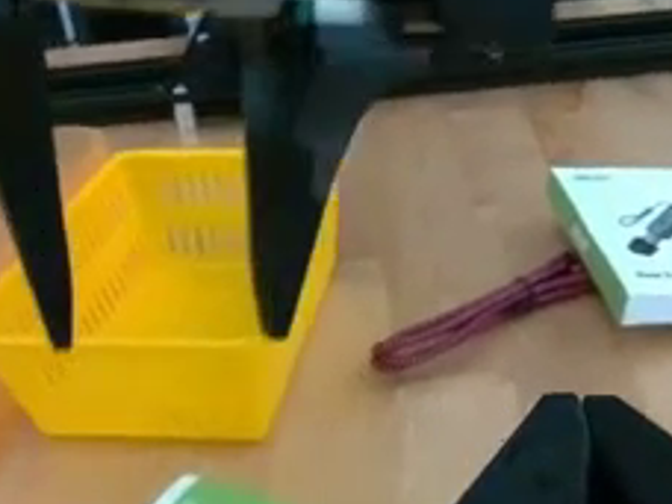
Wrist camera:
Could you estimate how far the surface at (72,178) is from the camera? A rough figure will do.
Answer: about 452 millimetres
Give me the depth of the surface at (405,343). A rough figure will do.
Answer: about 386 millimetres
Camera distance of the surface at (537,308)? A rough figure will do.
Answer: about 408 millimetres
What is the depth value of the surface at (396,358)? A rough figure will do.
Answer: about 380 millimetres
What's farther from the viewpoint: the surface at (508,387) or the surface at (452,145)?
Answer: the surface at (452,145)
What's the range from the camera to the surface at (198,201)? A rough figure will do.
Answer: about 460 millimetres
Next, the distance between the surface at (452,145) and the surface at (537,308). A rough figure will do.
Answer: about 178 millimetres
